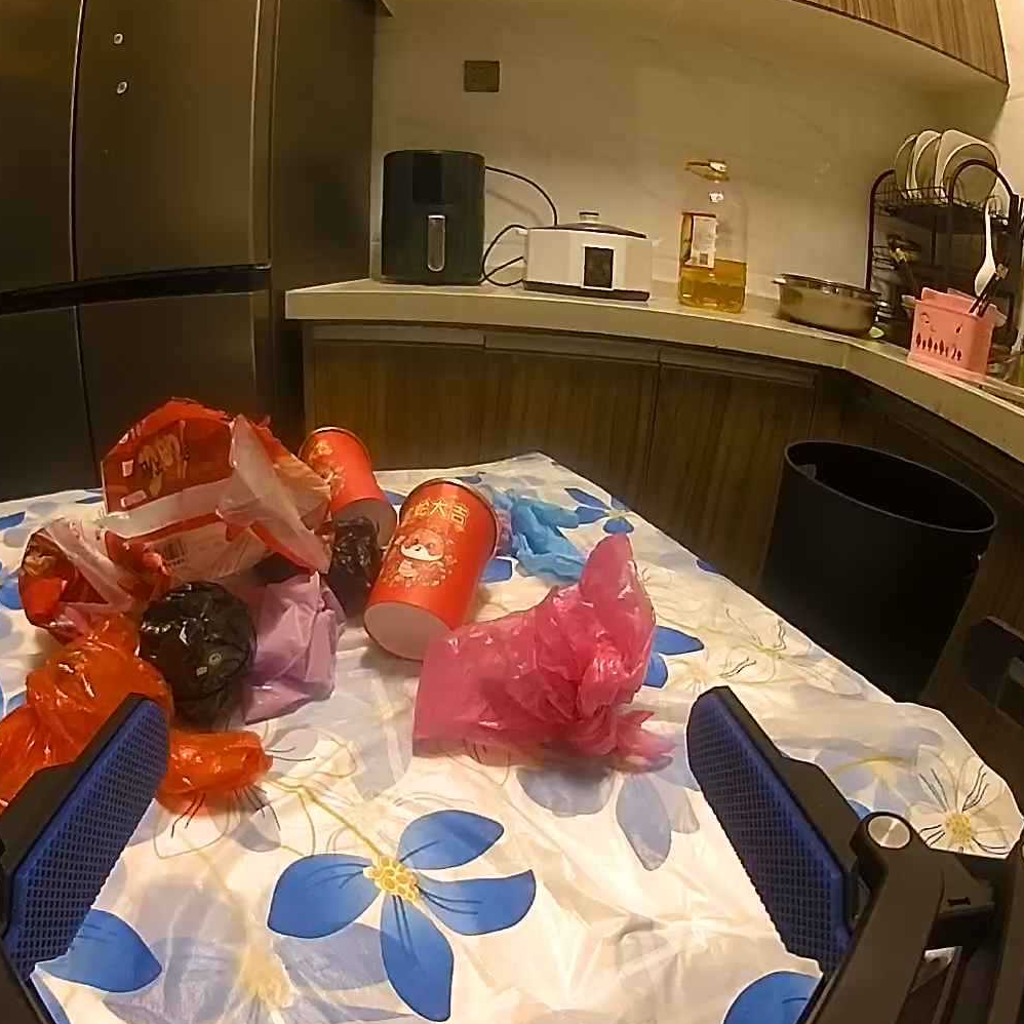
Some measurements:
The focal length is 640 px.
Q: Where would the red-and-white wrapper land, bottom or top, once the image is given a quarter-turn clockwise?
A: top
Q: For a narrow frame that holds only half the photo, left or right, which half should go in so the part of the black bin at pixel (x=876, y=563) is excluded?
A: left
